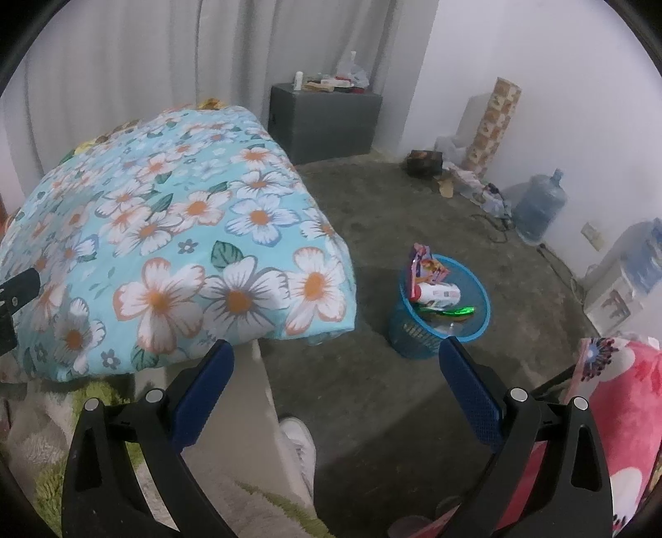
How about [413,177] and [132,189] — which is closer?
[132,189]

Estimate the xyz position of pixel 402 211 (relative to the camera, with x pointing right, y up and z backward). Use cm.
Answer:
(31.5, 30.2, -116.4)

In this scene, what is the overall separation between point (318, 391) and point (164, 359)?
524 millimetres

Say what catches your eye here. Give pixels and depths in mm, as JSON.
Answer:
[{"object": "white bottle", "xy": [439, 295], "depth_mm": 608}]

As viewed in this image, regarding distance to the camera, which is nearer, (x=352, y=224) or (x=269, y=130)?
(x=352, y=224)

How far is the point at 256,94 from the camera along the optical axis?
1024 millimetres

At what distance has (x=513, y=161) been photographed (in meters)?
1.23

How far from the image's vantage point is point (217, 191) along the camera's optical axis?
247 millimetres

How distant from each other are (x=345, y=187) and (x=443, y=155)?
808mm

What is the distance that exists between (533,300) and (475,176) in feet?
2.80

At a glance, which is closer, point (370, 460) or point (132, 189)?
point (132, 189)

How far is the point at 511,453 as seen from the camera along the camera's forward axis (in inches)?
1.66

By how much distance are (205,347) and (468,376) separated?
0.548 ft

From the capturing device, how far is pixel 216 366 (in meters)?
0.09

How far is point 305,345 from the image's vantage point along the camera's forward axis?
685mm

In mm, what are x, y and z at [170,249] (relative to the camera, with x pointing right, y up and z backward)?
(-137, 21, -180)

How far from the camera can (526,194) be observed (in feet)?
3.87

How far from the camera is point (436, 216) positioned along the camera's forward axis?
1194mm
